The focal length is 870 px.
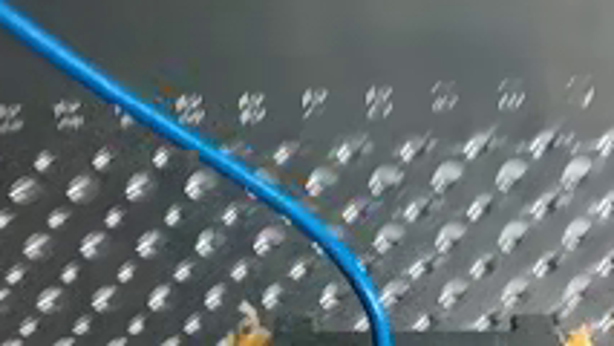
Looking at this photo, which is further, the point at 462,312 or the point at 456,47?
the point at 462,312

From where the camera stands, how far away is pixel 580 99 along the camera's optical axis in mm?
252

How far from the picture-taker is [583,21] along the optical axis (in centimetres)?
24.6

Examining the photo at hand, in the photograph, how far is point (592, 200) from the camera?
0.852 ft

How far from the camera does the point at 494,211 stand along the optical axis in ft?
0.88

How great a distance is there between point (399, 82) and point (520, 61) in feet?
0.12

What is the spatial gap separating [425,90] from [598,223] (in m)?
0.07

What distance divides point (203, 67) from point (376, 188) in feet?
0.21

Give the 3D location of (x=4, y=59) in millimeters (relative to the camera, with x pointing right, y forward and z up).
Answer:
(-94, 288, 35)

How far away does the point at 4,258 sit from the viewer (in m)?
0.31

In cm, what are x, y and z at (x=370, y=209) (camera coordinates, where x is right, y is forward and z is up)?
(2.0, 27.6, -1.1)

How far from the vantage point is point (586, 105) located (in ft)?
0.83

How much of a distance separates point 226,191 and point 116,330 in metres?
0.07

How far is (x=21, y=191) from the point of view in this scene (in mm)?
301

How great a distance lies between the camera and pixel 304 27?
0.867 ft

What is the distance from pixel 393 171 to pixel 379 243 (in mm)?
25

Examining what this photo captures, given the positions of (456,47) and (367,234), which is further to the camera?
(367,234)

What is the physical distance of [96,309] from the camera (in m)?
0.31

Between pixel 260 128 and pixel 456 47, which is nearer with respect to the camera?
pixel 456 47

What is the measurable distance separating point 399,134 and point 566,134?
51 millimetres

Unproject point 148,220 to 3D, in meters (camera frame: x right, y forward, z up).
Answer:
(-0.052, 0.294, -0.016)
